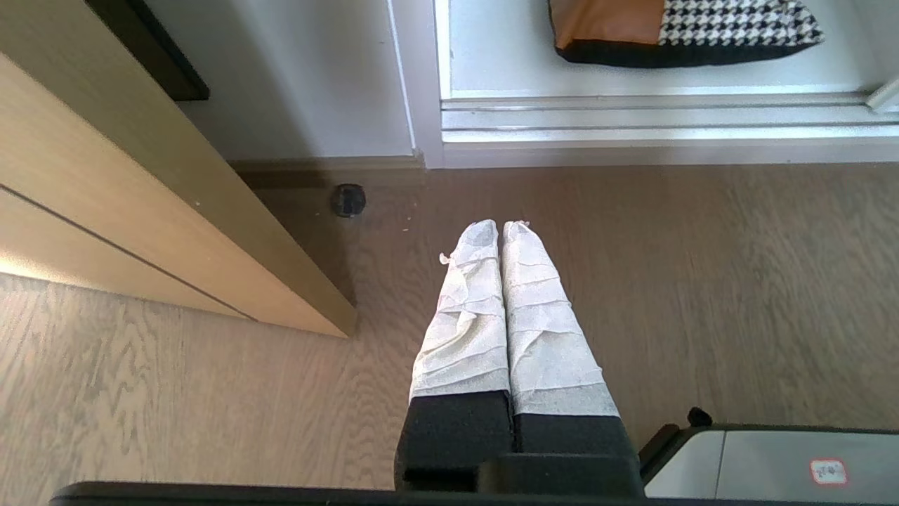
Suppose two grippers wait at opposite side edges of the image. Which one, left or right, has the longer reach to the cushion at [684, 31]?
left
To find the wooden cabinet at [126, 211] in a copy of this photo rotated 180 degrees, should you look on the right or left?
right
